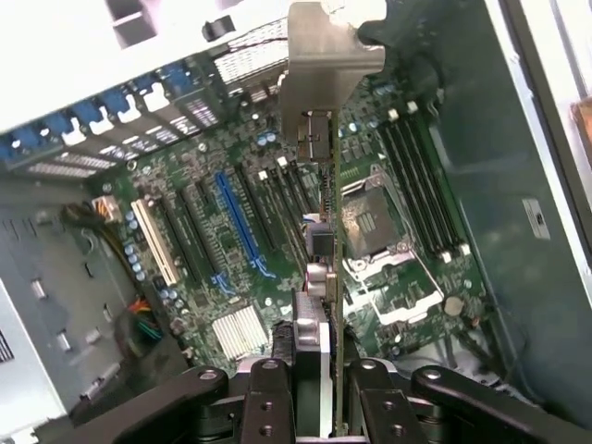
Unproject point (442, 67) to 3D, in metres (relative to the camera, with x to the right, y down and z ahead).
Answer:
(0.119, -0.129, 0.292)

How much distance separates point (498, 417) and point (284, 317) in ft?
0.962

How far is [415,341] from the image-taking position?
373 mm

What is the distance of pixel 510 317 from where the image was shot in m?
0.351

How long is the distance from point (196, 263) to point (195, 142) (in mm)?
117

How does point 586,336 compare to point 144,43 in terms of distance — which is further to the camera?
point 586,336

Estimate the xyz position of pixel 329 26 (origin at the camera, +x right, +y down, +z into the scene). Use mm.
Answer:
(9, -51, 93)

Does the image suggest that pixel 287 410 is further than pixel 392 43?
No

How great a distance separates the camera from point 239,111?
13.77 inches

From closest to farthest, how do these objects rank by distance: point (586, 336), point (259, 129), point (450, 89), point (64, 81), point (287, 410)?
point (287, 410) → point (64, 81) → point (586, 336) → point (450, 89) → point (259, 129)

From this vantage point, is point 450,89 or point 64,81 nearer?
point 64,81

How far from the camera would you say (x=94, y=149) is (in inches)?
10.86

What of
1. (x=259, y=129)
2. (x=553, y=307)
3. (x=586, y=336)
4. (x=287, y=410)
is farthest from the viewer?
(x=259, y=129)

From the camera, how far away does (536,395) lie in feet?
1.178

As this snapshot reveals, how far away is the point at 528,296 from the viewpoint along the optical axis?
11.83 inches

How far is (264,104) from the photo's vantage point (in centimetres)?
34.8

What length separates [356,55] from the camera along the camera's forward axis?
0.306ft

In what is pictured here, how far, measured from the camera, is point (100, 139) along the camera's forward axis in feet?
0.856

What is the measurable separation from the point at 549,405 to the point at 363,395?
364mm

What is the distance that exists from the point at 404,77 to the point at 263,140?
0.151 meters

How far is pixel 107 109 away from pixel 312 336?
0.679 feet

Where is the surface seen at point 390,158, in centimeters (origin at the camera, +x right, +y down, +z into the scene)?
(9.4, -6.7, 35.8)

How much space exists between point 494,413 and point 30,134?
276mm
